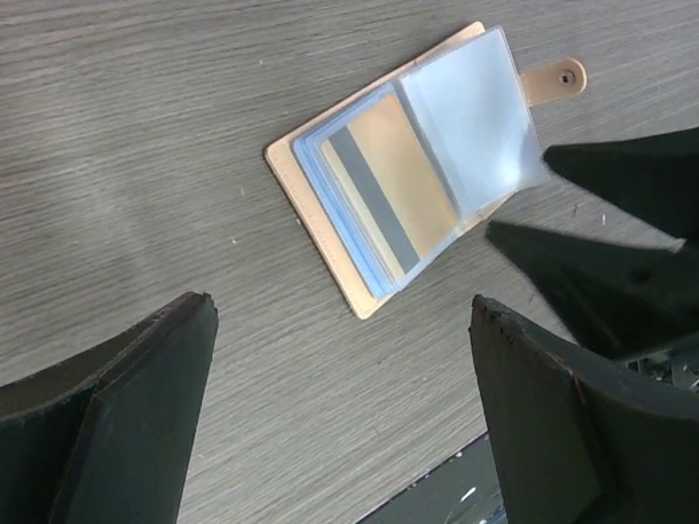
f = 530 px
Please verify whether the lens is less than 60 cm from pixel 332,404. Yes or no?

yes

